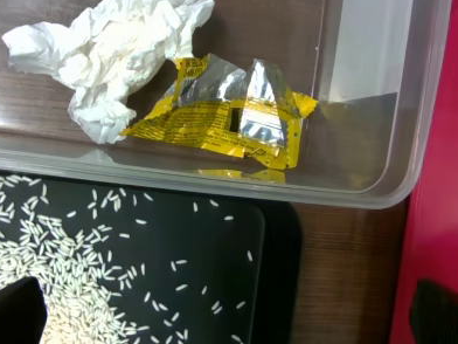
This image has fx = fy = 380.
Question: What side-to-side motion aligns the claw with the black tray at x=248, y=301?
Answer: right: 11 millimetres

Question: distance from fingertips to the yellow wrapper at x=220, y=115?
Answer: about 116 millimetres

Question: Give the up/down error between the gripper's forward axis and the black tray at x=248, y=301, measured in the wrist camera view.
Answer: down: 112 millimetres

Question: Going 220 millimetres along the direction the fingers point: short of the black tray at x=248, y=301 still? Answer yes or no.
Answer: no

